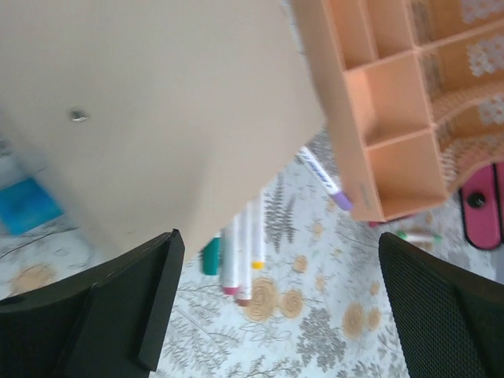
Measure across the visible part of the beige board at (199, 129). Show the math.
Real span ~ 25.0 cm
Edges: (0, 129), (319, 129)
Span in pixels = 319 - 0 = 319 px
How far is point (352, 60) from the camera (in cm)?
34.9
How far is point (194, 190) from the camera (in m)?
0.233
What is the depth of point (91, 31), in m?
0.190
